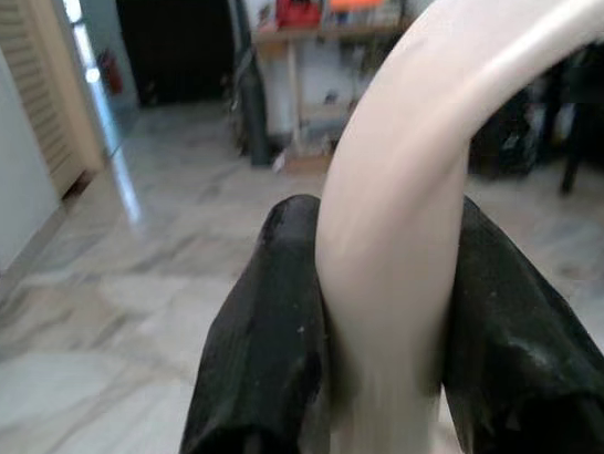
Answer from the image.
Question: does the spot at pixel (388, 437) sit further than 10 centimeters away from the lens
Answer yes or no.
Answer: no

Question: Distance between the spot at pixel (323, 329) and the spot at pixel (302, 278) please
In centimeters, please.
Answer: 0.8 centimeters

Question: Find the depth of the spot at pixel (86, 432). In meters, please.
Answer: 1.020 meters

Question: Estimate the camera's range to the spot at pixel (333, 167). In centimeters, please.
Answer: 6.3 centimeters

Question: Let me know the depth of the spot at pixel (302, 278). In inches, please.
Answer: 2.5 inches

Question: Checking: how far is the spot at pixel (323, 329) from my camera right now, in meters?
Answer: 0.059 meters

